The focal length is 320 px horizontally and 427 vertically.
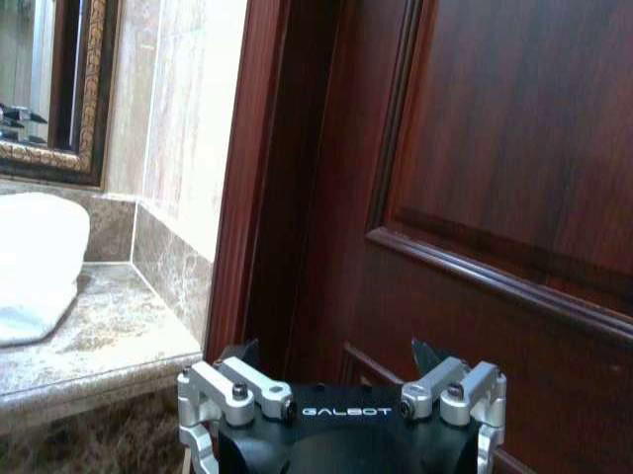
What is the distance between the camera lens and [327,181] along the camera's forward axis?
501 mm

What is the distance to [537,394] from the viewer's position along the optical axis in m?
0.313

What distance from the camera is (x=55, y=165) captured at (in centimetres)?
62.5

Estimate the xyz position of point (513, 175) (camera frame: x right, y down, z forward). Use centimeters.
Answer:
(20.1, -5.0, 33.7)

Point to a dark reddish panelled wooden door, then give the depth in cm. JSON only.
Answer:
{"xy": [495, 178], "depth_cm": 34.9}

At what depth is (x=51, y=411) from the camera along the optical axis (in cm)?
39.6

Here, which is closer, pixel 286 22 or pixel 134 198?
pixel 286 22

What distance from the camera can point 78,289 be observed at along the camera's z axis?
59.7cm

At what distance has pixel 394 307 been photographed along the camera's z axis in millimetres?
415

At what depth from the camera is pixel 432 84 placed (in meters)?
0.399

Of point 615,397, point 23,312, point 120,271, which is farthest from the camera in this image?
point 120,271

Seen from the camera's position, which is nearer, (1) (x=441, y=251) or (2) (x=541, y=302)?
(2) (x=541, y=302)

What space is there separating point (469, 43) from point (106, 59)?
688mm

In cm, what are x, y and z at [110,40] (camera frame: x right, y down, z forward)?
(-43.6, -30.7, 66.1)

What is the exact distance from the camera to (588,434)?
288 mm

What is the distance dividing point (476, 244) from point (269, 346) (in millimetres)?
329

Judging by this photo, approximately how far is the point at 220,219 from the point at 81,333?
0.249 m

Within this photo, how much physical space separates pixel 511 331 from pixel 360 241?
200 millimetres
